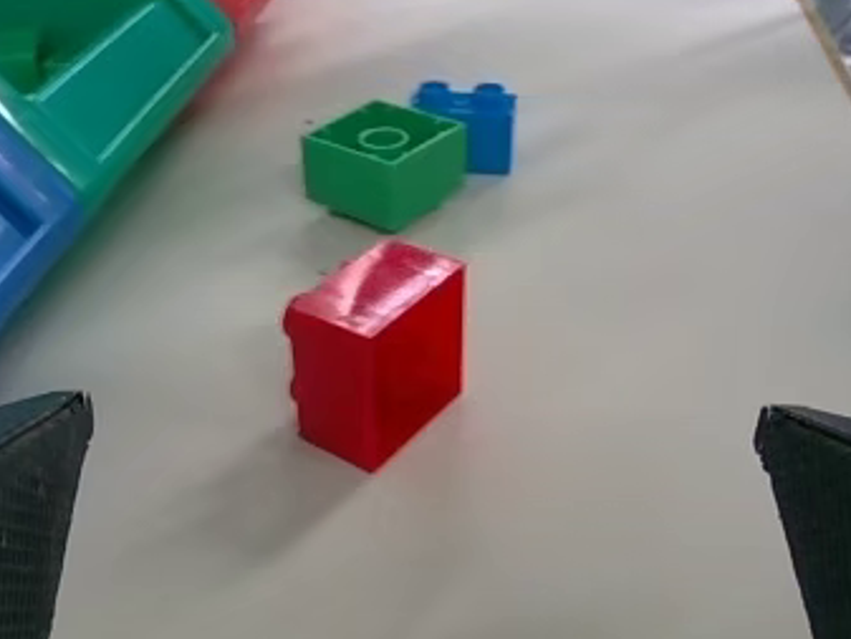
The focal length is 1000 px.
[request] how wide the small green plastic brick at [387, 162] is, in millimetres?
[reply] It's about 44 millimetres across.
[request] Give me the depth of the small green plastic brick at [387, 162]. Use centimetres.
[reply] Depth: 26.0 centimetres.
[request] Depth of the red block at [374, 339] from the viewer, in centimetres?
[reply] Around 17.9 centimetres.
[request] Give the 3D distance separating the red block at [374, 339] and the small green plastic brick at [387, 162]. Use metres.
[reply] That's roughly 0.095 metres.
